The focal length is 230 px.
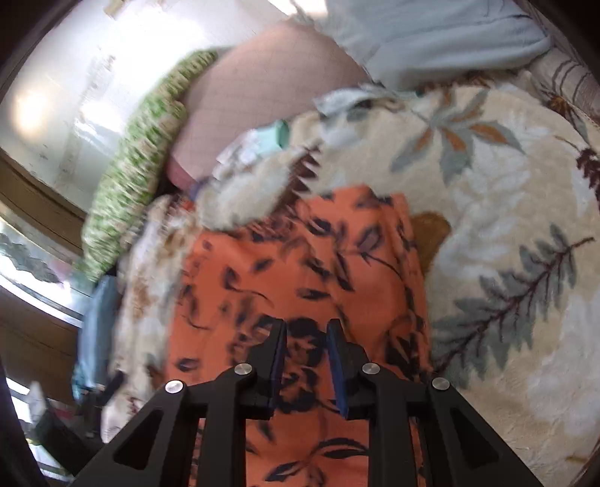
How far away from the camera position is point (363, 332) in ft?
0.385

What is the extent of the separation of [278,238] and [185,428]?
0.152m

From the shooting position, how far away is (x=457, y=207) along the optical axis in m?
0.153

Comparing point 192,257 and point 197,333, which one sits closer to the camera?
point 197,333

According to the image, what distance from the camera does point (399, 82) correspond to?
0.642 feet

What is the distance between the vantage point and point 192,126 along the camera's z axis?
36.9cm

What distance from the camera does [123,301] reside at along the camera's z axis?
1.525 ft

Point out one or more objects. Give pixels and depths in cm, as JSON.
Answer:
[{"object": "garment", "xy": [307, 269], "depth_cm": 15.4}]

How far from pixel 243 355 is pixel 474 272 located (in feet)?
0.571

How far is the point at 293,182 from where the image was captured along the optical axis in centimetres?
26.9

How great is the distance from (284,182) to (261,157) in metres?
0.114

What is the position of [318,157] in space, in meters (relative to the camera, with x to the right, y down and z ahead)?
(0.017, -0.130, 0.261)

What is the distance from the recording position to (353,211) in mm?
144

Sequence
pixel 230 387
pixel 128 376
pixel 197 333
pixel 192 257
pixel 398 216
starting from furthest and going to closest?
pixel 128 376 > pixel 192 257 > pixel 197 333 > pixel 398 216 > pixel 230 387

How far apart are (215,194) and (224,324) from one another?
305 mm

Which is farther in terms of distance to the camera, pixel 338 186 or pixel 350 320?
pixel 338 186

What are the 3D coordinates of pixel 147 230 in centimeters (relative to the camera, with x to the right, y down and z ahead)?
(-41.2, -8.7, 49.7)

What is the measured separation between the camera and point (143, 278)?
42.5 cm
